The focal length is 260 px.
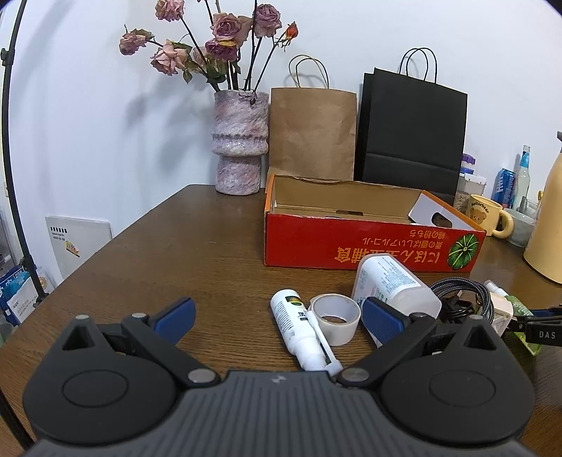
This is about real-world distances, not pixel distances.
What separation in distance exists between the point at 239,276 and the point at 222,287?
2.9 cm

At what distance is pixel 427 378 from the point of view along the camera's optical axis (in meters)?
0.05

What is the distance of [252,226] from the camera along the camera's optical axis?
1.439 ft

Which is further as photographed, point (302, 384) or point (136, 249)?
point (136, 249)

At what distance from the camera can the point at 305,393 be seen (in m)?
0.05

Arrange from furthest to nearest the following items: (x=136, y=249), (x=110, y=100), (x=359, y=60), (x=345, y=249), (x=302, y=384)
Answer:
(x=110, y=100) > (x=359, y=60) > (x=136, y=249) > (x=345, y=249) > (x=302, y=384)

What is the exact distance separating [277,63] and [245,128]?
222 millimetres

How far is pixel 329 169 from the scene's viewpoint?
0.59 m

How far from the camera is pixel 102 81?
0.59m

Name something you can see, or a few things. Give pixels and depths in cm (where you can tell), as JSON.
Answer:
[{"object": "white tube-shaped bottle", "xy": [299, 330], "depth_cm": 19.2}, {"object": "white tape roll", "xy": [337, 318]}]

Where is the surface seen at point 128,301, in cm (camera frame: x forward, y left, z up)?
(24.0, 16.1, -7.1)

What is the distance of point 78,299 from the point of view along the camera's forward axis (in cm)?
22.6

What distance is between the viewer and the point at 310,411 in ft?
0.15

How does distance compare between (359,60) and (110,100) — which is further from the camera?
(110,100)

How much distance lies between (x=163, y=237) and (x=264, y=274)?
183mm

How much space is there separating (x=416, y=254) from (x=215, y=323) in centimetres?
26.3

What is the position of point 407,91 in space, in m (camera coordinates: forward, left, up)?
(0.472, -0.285, 0.318)

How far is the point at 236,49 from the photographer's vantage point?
401mm
